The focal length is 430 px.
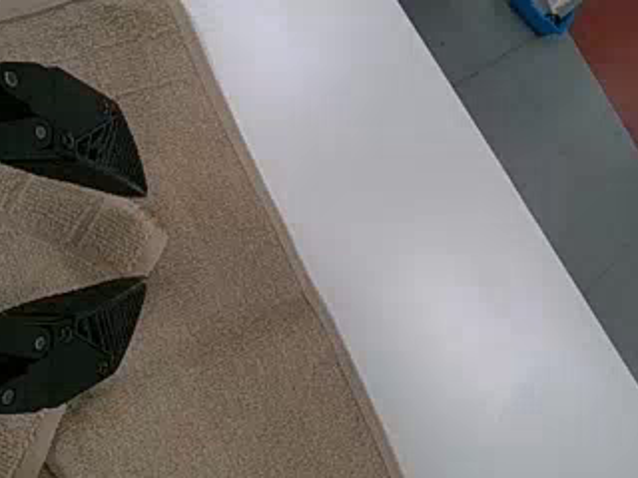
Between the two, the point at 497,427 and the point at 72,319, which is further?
the point at 497,427

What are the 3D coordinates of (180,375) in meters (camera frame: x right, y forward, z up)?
(-0.073, 0.224, -0.072)

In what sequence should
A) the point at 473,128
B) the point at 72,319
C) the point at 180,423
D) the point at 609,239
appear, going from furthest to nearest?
the point at 609,239
the point at 473,128
the point at 180,423
the point at 72,319

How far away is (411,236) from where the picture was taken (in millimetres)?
308

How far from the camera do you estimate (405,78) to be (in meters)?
0.324

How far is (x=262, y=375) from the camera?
0.789 ft

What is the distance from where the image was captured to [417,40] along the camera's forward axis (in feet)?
1.094

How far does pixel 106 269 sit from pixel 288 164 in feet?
0.420

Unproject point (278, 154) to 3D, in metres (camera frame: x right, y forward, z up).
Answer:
(-0.027, 0.279, 0.055)

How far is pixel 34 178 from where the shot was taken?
208 mm

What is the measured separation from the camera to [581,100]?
1.643 meters

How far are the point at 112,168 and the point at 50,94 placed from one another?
3.3 centimetres

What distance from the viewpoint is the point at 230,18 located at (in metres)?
0.279

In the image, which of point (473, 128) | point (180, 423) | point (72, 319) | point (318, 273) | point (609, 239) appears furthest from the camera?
point (609, 239)

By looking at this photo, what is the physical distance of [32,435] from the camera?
0.189 m

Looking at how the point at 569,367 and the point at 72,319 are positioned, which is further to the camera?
the point at 569,367

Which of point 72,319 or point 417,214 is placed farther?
point 417,214

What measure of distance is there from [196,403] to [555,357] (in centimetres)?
27.2

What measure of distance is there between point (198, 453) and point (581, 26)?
6.791ft

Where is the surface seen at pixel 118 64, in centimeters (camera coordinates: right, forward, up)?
(-11.5, 24.1, 10.1)

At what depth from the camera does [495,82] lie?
1.489m

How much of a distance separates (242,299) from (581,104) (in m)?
1.806

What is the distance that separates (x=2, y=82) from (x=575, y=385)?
39.9cm
